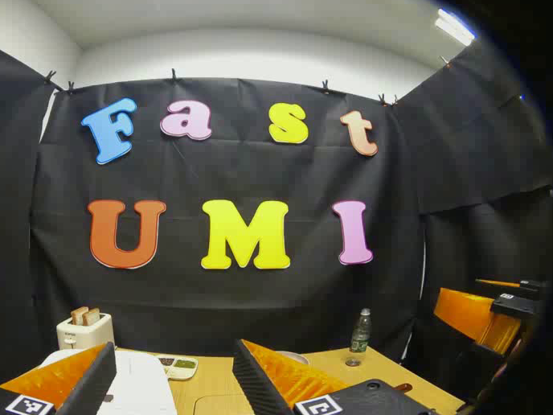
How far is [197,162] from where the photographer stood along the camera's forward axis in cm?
94.5

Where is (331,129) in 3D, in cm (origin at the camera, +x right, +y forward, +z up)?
(28.4, 115.6, 41.1)

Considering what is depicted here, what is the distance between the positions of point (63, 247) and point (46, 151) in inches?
19.29

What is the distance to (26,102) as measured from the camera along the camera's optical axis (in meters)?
0.591

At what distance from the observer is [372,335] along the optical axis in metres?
0.914

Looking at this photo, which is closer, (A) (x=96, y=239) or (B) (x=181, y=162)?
(A) (x=96, y=239)

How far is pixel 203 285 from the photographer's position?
85.1 cm

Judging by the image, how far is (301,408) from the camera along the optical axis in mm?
63

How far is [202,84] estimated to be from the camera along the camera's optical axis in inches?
40.57

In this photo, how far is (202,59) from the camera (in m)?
1.518

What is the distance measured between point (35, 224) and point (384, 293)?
145.4 cm

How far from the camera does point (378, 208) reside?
1.084m

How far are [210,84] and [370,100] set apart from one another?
0.838 meters

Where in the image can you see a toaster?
(84,330)

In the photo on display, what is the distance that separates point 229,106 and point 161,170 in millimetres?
440

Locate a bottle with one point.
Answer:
[360,333]

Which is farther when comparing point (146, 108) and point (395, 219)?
point (395, 219)

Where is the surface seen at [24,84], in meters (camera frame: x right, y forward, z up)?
(-0.931, 0.553, 0.651)
